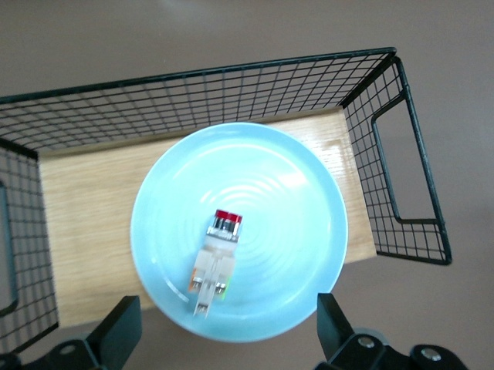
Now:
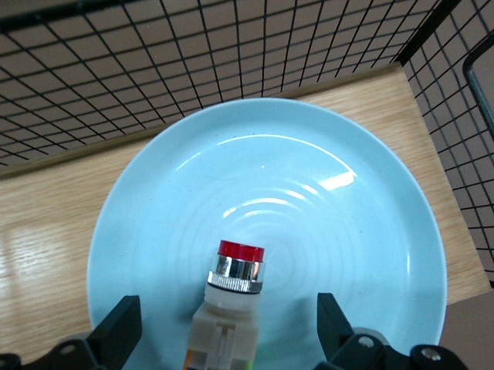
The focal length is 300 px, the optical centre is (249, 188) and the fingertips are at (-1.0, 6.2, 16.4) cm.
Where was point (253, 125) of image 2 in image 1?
[242, 139]
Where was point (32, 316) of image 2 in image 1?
[87, 248]
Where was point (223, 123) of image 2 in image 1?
[223, 136]
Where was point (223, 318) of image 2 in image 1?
[215, 253]
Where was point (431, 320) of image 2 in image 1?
[335, 269]
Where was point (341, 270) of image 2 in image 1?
[288, 235]
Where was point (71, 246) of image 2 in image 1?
[114, 205]
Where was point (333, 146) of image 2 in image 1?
[292, 157]
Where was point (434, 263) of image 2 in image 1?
[342, 235]
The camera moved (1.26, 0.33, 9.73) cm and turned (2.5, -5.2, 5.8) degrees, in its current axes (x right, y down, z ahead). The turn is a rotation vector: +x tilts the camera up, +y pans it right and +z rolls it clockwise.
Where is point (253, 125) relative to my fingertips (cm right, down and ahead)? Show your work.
Same point in image 1: (242, 139)
Lens distortion: small
Without the rotation = (242, 139) rotated by (-2.5, 5.2, -5.8) degrees = (265, 152)
Parallax in y = 152 - 125 = 27 px
Pixels from centre = 152 - 188 = -36 px
Depth = (focal length · move down - pixels from centre · move ahead) / parallax = (300 · 0.33 - (-36) · 9.73) / 27 = (99 - (-350.28)) / 27 = 449.28 / 27 = 16.6 cm
Right of the camera = (x - centre x) · depth / focal length = (253 - 249) · 16.6 / 300 = 0.2 cm
Down from the camera = (y - centre y) · depth / focal length = (125 - 188) · 16.6 / 300 = -3.5 cm
From the fingertips = (right, down, depth) - fingertips = (0.2, -3.5, 16.6) - (-1.0, 6.2, 16.4) = (1.2, -9.7, 0.2) cm
Would closing now pinch that exact spot? no
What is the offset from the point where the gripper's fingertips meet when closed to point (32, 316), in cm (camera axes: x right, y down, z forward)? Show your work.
Same point in image 1: (87, 248)
Lens distortion: small
Without the rotation = (87, 248) rotated by (-2.5, 5.2, -5.8) degrees = (126, 273)
Parallax in x = 126 - 32 = 94 px
Pixels from centre = 126 - 249 = -123 px
Depth = (focal length · move right - pixels from centre · move ahead) / parallax = (300 · 1.26 - (-123) · 9.73) / 94 = (378 - (-1196.79)) / 94 = 1574.79 / 94 = 16.8 cm
Right of the camera ≈ -12.3 cm
Down from the camera ≈ 7.3 cm
From the fingertips = (right, down, depth) - fingertips = (-12.3, 7.3, 16.8) - (-1.0, 6.2, 16.4) = (-11.3, 1.1, 0.4) cm
Would closing now pinch that exact spot? no
